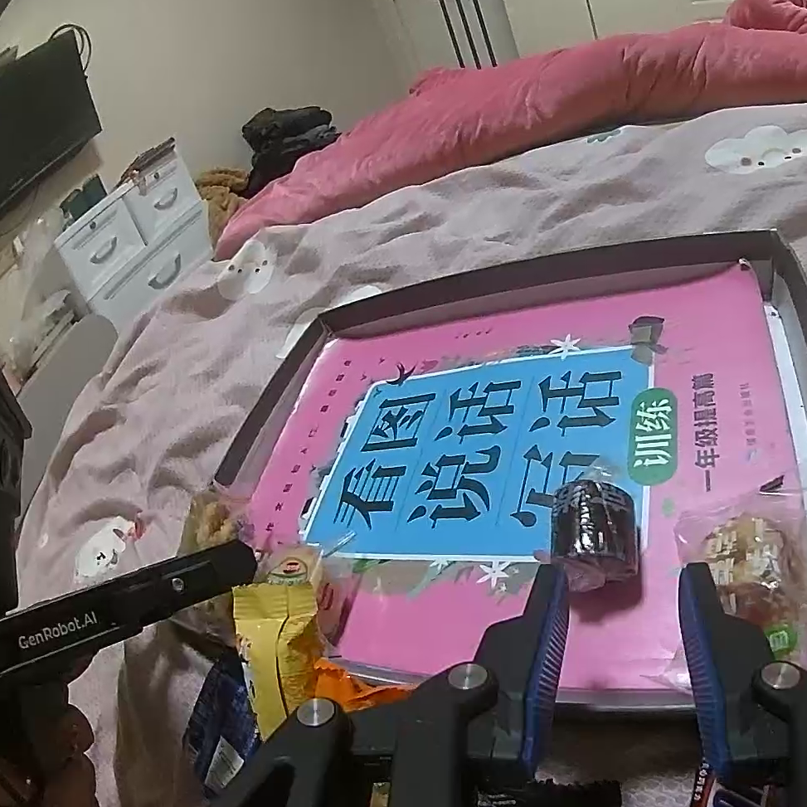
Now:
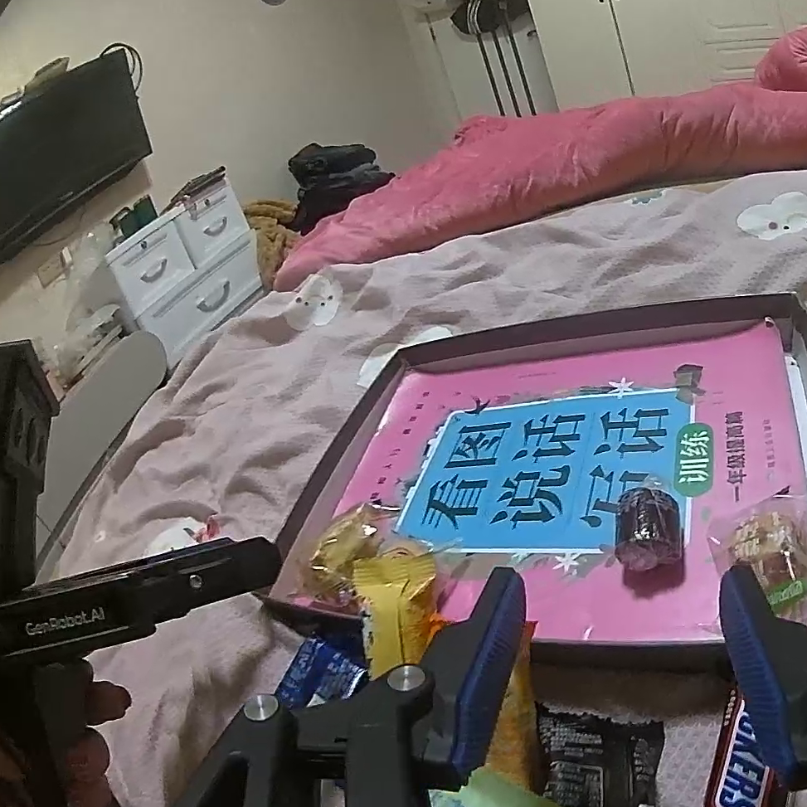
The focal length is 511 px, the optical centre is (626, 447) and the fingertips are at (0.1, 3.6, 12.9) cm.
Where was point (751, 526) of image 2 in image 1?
[726, 536]
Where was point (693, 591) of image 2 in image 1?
[654, 613]
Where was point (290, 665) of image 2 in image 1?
[198, 698]
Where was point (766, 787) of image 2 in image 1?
out of view
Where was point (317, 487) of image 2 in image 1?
[227, 477]
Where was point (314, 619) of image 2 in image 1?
[216, 646]
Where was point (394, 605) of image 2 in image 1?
[272, 648]
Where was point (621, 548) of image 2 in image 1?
[560, 564]
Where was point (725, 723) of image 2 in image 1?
[696, 797]
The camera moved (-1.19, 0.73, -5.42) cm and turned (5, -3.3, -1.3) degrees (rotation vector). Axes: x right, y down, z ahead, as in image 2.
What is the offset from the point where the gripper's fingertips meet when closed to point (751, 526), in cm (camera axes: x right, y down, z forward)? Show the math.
In image 1: (726, 536)
Lens distortion: small
Without the rotation = (726, 536) rotated by (-5, 3.3, 1.3) degrees = (757, 587)
Shift in y = 587 - 526 = 61 px
Pixels from centre = 587 - 447 = 140 px
Depth = (focal length * move down - pixels from centre * move ahead) / shift = (511 * 0.73 - 140 * (-5.42)) / 61 = (373.03 - (-758.8)) / 61 = 1131.83 / 61 = 18.6 cm
Right of the camera ≈ 4.7 cm
Down from the camera ≈ 2.9 cm
Offset = (right, down, depth) - fingertips = (4.7, 2.9, 18.6) - (0.1, 3.6, 12.9) = (4.6, -0.7, 5.7) cm
Would the fingertips close on that exact spot? no
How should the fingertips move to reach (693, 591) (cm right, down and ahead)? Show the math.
In image 1: (654, 613)
Lens distortion: small
Without the rotation = (654, 613) rotated by (-5, 3.3, 1.3) degrees = (681, 666)
Shift in y = 666 - 591 = 75 px
Pixels from centre = 666 - 447 = 219 px
Depth = (focal length * move down - pixels from centre * move ahead) / shift = (511 * 0.73 - 219 * (-5.42)) / 75 = (373.03 - (-1186.98)) / 75 = 1560.01 / 75 = 20.8 cm
Right of the camera ≈ 2.9 cm
Down from the camera ≈ 6.1 cm
Offset = (right, down, depth) - fingertips = (2.9, 6.1, 20.8) - (0.1, 3.6, 12.9) = (2.8, 2.5, 7.9) cm
Would the fingertips close on that exact spot? no
